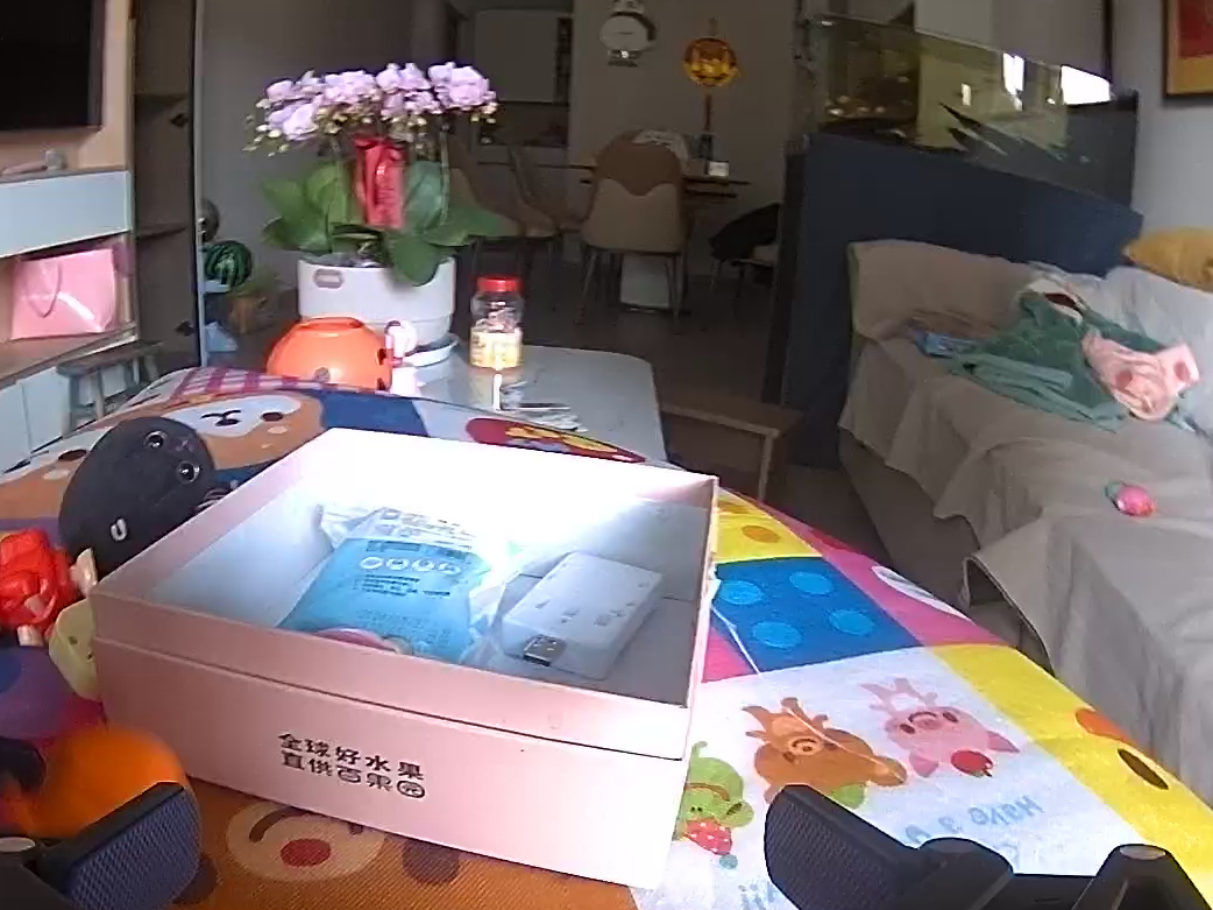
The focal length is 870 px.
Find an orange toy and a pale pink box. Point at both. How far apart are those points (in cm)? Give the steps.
Orange toy: at (335, 352), depth ≈ 95.6 cm
Pale pink box: at (510, 762), depth ≈ 24.4 cm
Offset in the image plane ≈ 35.8 cm
Depth offset = 95.6 − 24.4 = 71.2 cm
Total distance = √(offset in the image plane² + depth offset²) = √(35.8² + 71.2²) = 79.7 cm
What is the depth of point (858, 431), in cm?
174.2
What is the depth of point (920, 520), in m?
1.35
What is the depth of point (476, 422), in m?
0.64
